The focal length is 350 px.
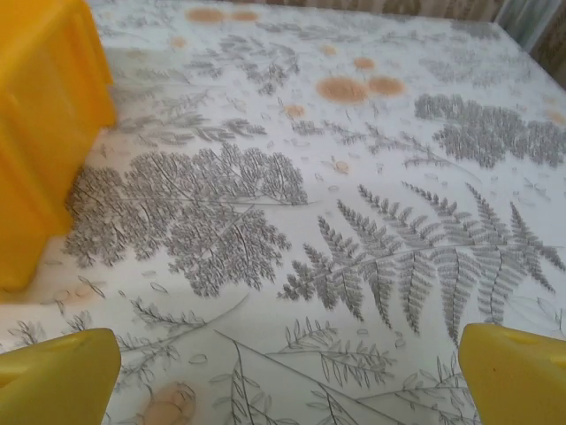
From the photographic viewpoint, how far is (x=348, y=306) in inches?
6.34

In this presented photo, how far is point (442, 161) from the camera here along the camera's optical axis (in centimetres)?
23.5

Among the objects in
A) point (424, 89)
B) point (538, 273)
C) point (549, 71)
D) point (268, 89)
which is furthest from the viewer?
point (549, 71)

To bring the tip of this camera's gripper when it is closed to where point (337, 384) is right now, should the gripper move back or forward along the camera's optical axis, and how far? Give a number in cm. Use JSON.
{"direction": "forward", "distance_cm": 4.5}

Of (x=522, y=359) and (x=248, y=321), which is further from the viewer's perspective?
(x=248, y=321)

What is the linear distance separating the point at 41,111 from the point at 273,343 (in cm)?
14.6

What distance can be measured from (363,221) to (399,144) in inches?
3.14

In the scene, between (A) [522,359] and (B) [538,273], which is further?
(B) [538,273]

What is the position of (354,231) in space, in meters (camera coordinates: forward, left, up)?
(0.190, -0.038, -0.011)

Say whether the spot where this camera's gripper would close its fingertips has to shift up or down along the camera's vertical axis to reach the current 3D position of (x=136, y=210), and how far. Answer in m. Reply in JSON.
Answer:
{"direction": "up", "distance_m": 0.037}

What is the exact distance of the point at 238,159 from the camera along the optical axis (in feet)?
0.719

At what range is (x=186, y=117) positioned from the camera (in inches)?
9.58

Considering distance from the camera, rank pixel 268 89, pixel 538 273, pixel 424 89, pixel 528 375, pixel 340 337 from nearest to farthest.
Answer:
pixel 528 375 → pixel 340 337 → pixel 538 273 → pixel 268 89 → pixel 424 89

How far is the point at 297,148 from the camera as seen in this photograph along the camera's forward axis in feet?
0.758

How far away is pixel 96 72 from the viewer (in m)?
0.202

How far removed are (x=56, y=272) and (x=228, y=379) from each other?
0.096m

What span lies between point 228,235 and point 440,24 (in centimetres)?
37.3

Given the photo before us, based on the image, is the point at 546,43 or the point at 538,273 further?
the point at 546,43

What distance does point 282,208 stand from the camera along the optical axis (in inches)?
7.73

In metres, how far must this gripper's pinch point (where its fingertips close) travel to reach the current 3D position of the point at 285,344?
0.058

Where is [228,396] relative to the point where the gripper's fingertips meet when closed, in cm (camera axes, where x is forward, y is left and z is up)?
(4.0, 2.3, -3.6)

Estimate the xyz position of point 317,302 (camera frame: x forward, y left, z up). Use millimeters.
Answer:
(161, -15, -42)

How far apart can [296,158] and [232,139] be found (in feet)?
0.150

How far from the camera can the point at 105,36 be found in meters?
0.309

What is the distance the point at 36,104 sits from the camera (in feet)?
0.487

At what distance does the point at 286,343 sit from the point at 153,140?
15.5 cm

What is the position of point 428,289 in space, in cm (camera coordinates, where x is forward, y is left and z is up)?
(17.0, -7.1, -3.8)
